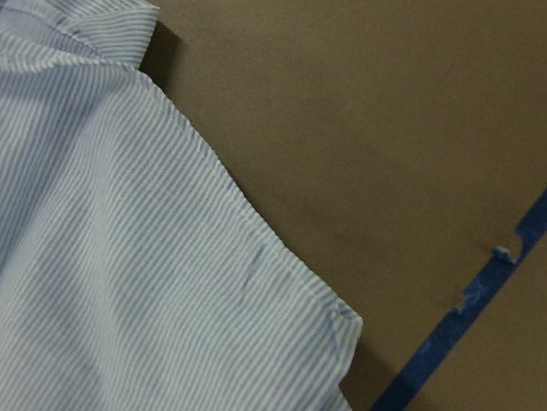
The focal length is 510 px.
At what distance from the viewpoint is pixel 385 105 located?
222mm

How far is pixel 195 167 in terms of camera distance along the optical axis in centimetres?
20.0

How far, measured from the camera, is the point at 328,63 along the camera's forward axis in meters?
0.229

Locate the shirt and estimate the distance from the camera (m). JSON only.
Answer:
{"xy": [71, 271], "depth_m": 0.204}

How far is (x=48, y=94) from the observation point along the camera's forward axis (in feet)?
0.701

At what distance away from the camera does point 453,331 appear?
0.679 feet

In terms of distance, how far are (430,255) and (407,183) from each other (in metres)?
0.032

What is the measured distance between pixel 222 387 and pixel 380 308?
0.256 ft

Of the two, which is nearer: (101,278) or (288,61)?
(101,278)

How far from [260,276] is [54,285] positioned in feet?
0.287

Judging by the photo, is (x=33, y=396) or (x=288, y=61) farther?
(x=288, y=61)

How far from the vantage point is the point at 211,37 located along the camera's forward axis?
0.241m

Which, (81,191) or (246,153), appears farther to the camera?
(246,153)

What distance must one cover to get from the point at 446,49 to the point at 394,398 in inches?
5.84

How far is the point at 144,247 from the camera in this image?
0.631 feet

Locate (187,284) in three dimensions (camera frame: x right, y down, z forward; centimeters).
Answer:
(-3.2, 2.9, 18.7)

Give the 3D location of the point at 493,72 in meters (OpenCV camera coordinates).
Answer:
(0.093, -0.056, 0.216)

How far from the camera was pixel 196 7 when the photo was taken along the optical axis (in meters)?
0.244
